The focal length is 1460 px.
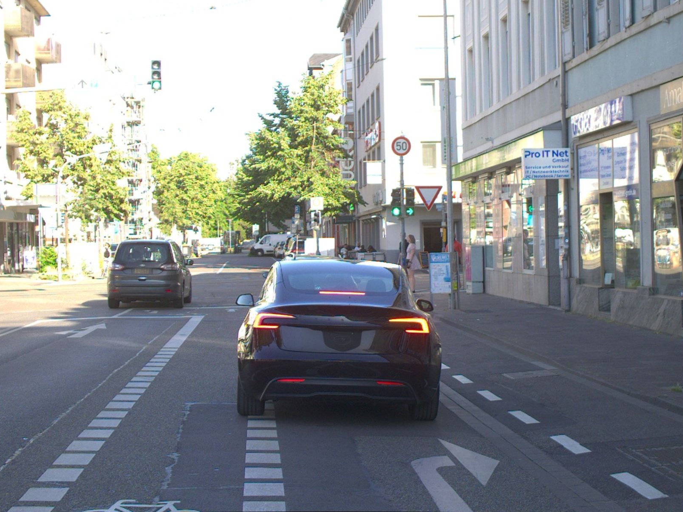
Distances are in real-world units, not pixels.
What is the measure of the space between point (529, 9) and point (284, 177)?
139 ft

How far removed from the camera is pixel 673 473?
9.97 meters

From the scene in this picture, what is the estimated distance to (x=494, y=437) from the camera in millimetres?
12537

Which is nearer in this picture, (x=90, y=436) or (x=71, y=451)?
(x=71, y=451)

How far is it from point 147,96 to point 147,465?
29.5 meters

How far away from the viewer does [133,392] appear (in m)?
15.8

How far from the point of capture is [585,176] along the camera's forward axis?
1141 inches

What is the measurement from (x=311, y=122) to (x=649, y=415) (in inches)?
2462

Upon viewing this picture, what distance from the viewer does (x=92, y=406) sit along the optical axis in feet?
47.5

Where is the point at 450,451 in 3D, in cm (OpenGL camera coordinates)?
(85, -152, -1143)

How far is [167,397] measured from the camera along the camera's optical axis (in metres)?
15.4

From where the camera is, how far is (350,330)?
12.2 meters

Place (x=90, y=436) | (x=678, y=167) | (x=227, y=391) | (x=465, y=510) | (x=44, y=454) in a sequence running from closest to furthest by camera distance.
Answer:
(x=465, y=510) < (x=44, y=454) < (x=90, y=436) < (x=227, y=391) < (x=678, y=167)

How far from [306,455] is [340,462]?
544 millimetres

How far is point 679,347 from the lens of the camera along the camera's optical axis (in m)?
20.3

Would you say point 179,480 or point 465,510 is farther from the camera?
point 179,480

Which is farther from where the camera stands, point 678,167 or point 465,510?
point 678,167

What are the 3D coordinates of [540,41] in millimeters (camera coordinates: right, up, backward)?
(4683, 5005, -34445)

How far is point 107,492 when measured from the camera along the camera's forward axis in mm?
9474

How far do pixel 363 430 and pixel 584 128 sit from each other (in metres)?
17.6

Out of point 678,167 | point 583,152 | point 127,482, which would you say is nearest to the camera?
point 127,482

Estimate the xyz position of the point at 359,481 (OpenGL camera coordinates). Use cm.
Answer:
(12, -151, -985)

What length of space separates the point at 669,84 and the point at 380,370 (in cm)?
1216
